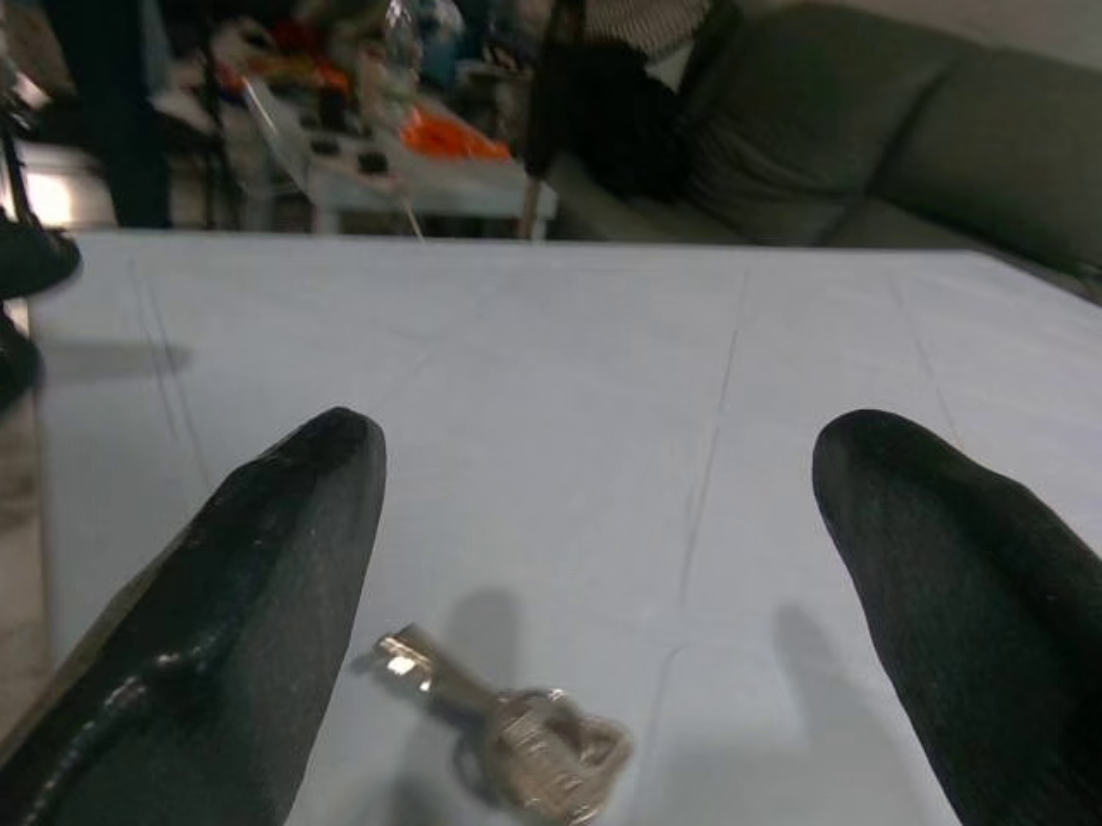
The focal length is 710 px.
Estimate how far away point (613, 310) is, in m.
0.353
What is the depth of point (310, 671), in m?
0.073
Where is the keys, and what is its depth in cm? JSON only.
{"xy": [519, 737], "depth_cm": 14.9}
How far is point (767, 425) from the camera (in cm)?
29.3
